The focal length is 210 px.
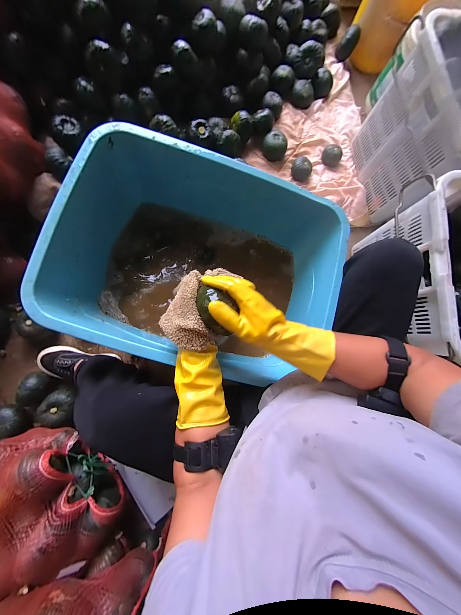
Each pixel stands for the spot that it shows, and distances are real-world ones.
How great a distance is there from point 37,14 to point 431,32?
3.328 feet

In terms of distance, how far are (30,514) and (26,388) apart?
0.284 m

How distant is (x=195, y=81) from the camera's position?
657 millimetres

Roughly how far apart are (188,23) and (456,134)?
2.766 feet

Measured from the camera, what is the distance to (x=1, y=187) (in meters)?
0.563

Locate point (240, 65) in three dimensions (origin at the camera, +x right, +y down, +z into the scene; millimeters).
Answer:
(35, -835, 713)

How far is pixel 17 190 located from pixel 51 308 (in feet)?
1.520

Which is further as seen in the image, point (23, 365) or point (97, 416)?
point (23, 365)

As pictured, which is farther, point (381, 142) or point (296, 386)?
point (381, 142)

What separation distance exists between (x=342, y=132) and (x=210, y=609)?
1233 millimetres

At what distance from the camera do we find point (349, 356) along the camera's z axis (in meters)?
0.327

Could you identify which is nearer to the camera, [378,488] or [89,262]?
[378,488]

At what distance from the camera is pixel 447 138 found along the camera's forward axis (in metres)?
0.515

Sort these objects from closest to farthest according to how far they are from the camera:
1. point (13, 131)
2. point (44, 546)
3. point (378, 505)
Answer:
1. point (378, 505)
2. point (44, 546)
3. point (13, 131)

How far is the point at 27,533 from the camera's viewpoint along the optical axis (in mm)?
426

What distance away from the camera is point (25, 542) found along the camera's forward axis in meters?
0.415

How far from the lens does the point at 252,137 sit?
0.758m

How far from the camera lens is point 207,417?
1.053 feet

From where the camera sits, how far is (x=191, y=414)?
1.055 ft

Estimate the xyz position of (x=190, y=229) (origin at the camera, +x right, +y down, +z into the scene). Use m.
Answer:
(-0.120, -0.234, 0.619)

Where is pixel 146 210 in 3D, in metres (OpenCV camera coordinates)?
(-0.245, -0.283, 0.604)

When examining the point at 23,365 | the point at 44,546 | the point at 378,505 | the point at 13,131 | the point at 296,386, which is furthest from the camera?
the point at 23,365

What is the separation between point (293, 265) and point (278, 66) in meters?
0.777
